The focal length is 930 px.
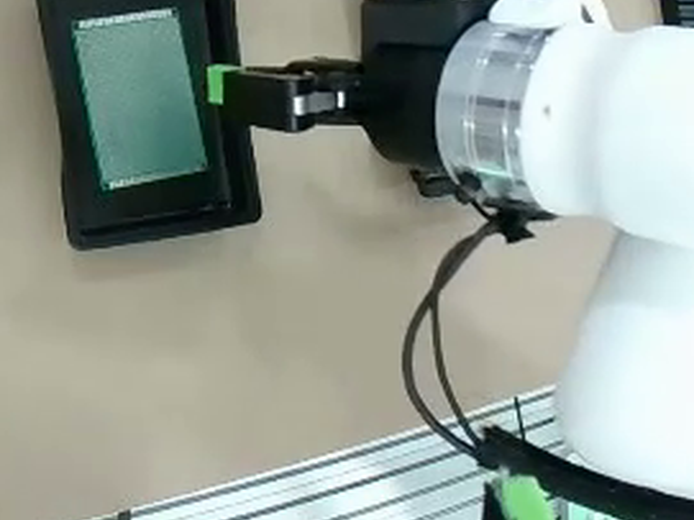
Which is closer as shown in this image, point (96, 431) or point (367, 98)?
point (367, 98)

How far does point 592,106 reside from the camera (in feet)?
1.21

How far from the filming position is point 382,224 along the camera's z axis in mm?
725

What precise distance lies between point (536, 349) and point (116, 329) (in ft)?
1.24

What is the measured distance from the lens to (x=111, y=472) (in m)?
0.62

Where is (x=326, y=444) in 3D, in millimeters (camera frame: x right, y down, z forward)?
(-14, 143, 708)

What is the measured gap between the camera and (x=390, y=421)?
736 mm

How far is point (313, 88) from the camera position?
0.47m

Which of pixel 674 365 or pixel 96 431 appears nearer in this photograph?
pixel 674 365

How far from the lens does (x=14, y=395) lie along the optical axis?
59.0 cm

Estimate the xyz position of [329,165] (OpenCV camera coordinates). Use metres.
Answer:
(-0.013, -0.072, 0.701)

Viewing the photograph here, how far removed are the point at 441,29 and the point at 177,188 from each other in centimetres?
27.4

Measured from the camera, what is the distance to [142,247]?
2.070 ft

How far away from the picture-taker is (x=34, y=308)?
59.5cm

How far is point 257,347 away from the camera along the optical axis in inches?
26.65

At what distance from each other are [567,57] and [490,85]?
3.7 centimetres

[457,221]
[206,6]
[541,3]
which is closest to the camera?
[541,3]

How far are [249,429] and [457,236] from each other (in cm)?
23.3

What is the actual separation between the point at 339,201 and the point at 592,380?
33.1 centimetres

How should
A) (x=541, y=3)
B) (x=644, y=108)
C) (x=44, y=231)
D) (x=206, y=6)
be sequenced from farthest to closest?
(x=206, y=6) → (x=44, y=231) → (x=541, y=3) → (x=644, y=108)

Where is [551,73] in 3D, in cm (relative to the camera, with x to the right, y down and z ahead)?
(8.8, -7.8, 38.1)

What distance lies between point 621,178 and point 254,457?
404 mm

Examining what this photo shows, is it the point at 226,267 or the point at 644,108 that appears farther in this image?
the point at 226,267
